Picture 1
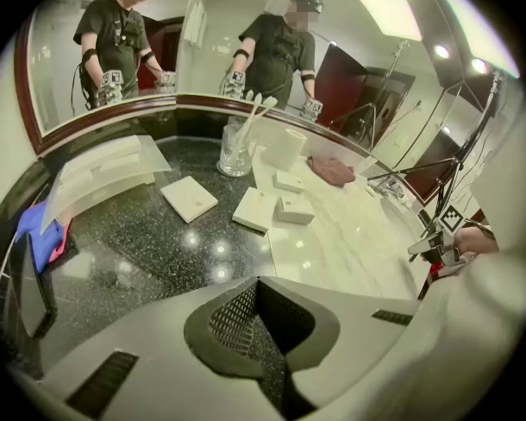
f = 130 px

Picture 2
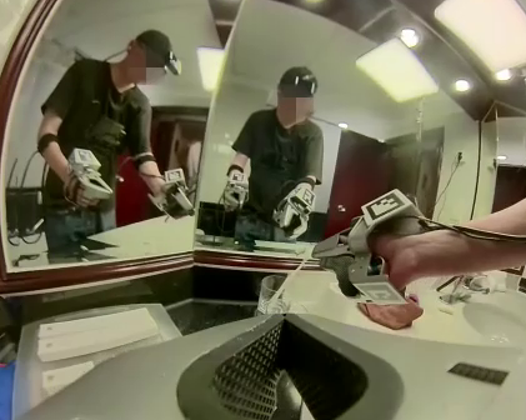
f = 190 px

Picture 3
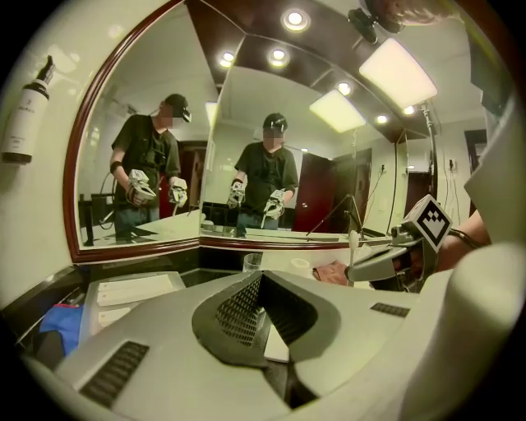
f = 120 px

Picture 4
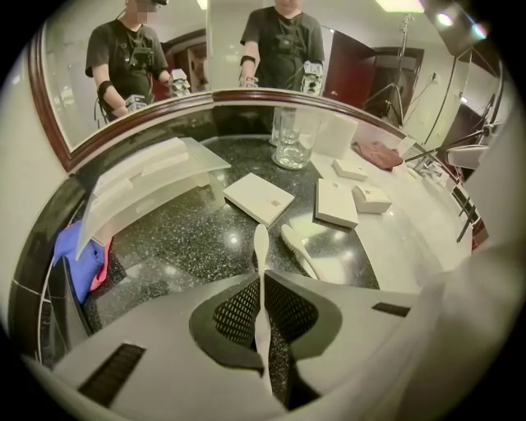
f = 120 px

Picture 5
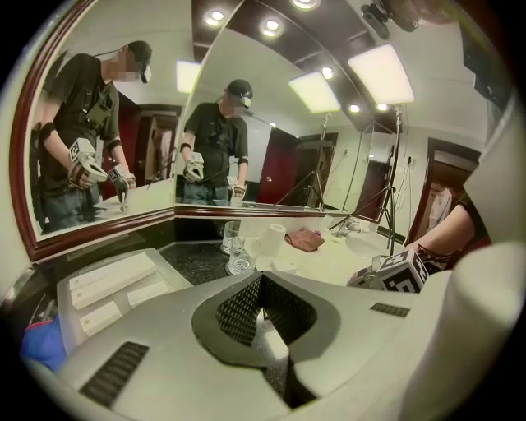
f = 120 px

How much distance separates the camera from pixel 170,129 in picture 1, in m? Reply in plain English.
0.302 meters, roughly.

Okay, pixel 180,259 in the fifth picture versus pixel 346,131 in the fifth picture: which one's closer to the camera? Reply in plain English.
Pretty sure it's pixel 180,259 in the fifth picture.

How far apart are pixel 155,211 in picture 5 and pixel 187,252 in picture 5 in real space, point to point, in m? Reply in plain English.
Approximately 0.157 meters.

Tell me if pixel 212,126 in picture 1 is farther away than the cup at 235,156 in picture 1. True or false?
True

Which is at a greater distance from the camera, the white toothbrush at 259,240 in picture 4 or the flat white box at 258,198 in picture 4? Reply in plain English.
The more distant is the flat white box.

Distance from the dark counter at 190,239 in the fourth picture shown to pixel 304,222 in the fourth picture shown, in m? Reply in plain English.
I'd say 0.146 meters.

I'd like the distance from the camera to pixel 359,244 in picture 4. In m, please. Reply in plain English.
Looks like 0.138 meters.

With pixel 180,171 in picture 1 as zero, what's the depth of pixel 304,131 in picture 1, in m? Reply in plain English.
Around 0.162 meters deeper.

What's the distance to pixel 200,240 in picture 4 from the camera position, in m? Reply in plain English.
Close to 0.135 meters.

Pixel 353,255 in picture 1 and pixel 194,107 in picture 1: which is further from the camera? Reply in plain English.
That would be pixel 194,107 in picture 1.

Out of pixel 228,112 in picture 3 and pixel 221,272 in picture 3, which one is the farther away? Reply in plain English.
Pixel 228,112 in picture 3 lies farther out.

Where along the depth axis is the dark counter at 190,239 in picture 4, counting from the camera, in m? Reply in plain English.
That's 0.135 meters.

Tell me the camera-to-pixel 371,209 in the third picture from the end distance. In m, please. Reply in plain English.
I'd estimate 1.234 meters.

